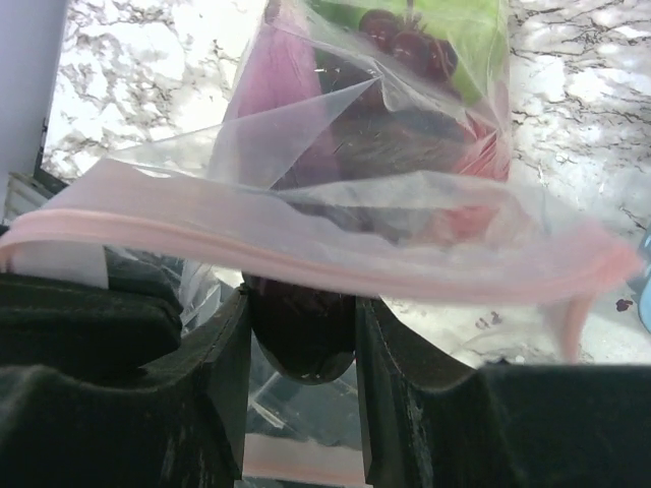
<question>how about pixel <227, 403>, is it farther than 0.2 m from the camera
True or false?</question>
<answer>False</answer>
<question>Is the distance from the camera to pixel <79, 289> smaller than the distance from the camera to pixel <34, 188>? True or false?</question>
<answer>True</answer>
<question>In this photo, does pixel <628, 234> lie less than 0.2 m from the point the shot was taken from? True or false?</question>
<answer>False</answer>
<question>What's the distance to pixel <154, 366> from the camera position? I need it in m. No need to be exact.</question>
<answer>0.08 m</answer>
